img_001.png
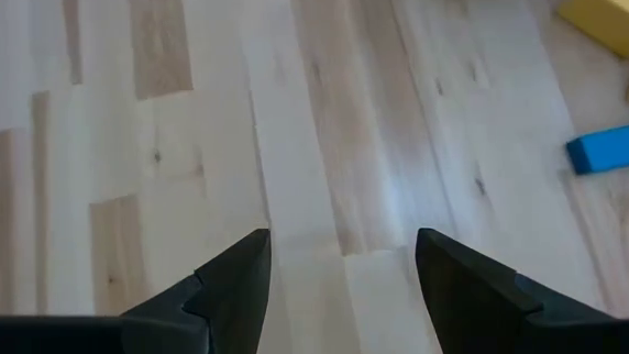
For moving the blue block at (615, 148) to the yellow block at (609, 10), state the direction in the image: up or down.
up
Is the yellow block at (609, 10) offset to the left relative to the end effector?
nope
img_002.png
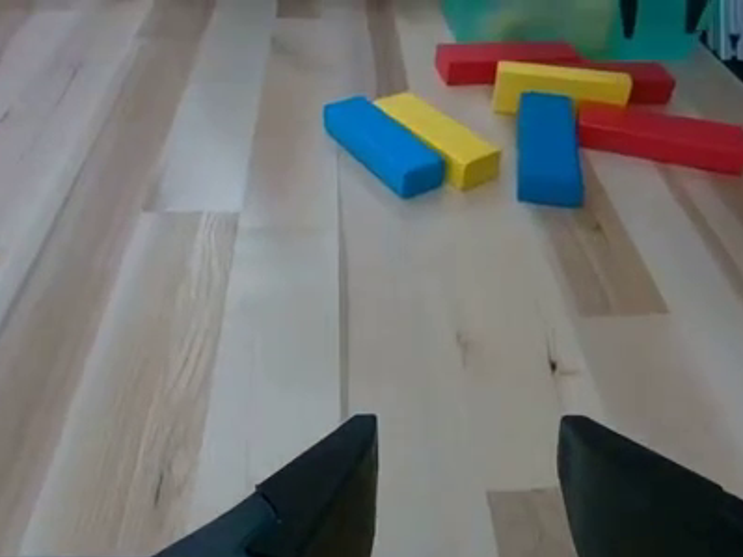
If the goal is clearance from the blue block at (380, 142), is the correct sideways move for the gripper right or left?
right
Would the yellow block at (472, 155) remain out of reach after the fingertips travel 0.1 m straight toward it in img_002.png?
yep
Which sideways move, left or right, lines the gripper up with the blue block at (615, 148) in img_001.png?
right
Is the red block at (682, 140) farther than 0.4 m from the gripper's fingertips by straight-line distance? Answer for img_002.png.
nope
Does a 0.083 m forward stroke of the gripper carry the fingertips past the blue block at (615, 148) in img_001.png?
nope
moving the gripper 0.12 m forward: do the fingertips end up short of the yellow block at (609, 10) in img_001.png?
yep
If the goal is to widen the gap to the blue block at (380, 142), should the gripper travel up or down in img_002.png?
down
